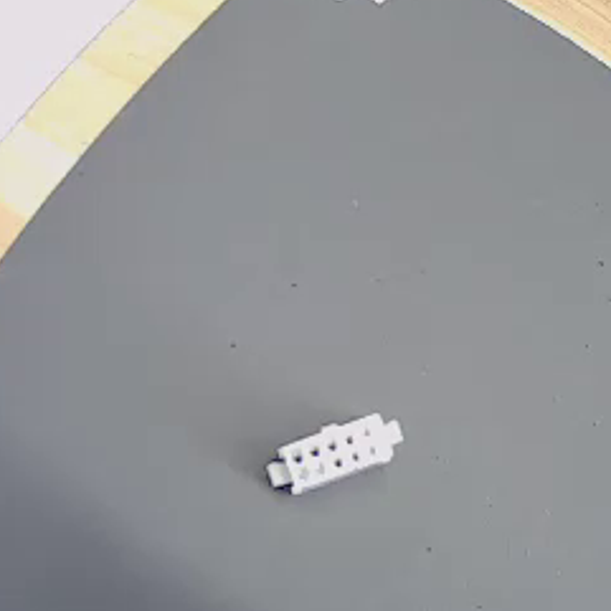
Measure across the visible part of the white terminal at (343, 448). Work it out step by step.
True size ≈ 3.1 cm
Opposite edges: (271, 476), (399, 428)
Size in pixels = √((399 - 271)² + (476 - 428)²) = 137 px
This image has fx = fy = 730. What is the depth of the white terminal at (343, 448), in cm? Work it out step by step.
Depth = focal length × true size / size in pixels = 730 × 3.1 / 137 = 16.5 cm
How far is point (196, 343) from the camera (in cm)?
18.5
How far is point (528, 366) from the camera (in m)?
0.181
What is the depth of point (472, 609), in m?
0.165
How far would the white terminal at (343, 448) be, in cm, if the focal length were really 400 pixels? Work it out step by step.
Depth = focal length × true size / size in pixels = 400 × 3.1 / 137 = 9.1 cm
